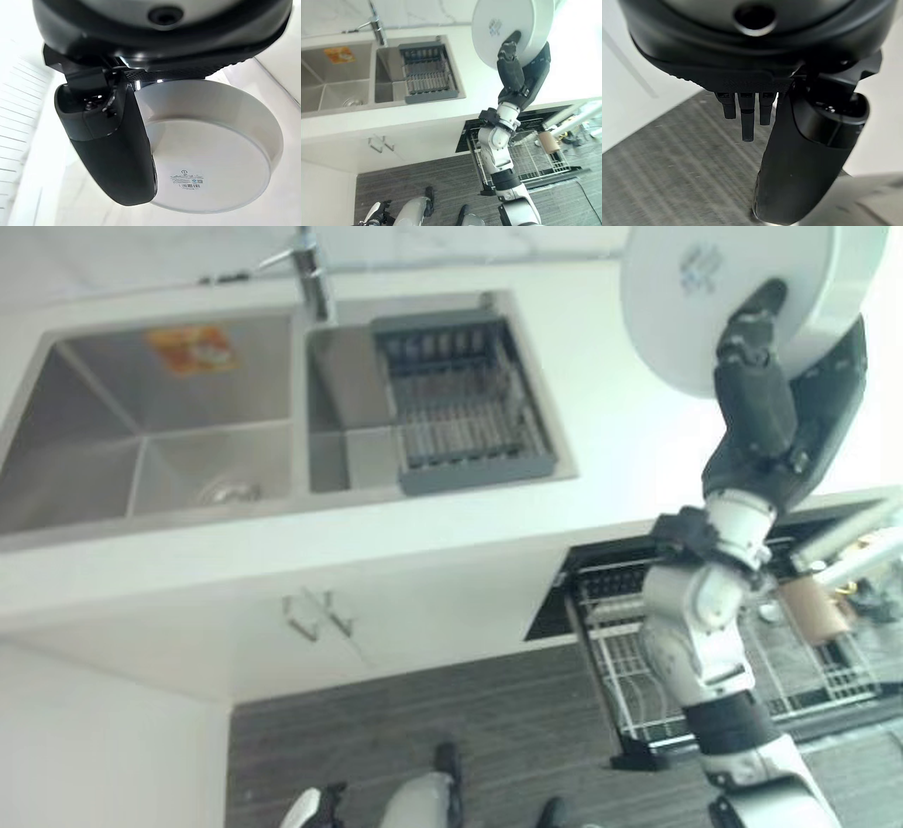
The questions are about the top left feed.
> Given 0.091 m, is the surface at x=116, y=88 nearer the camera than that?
yep
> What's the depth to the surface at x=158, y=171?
Somewhere near 13.8 cm.
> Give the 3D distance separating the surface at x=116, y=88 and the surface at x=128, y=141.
About 2.4 cm apart.
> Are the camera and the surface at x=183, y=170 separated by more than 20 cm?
nope
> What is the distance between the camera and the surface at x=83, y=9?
Roughly 4.4 cm from the viewpoint.
